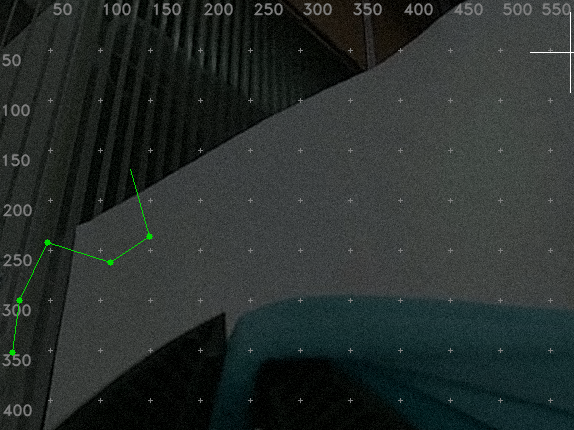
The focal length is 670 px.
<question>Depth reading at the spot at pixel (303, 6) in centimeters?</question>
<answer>123.4</answer>
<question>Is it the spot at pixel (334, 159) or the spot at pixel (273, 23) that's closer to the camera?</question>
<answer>spot at pixel (334, 159)</answer>
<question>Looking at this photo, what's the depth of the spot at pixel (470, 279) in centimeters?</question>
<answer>33.4</answer>
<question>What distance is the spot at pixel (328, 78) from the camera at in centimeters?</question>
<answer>127.1</answer>
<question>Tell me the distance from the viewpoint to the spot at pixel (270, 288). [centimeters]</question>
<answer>42.1</answer>
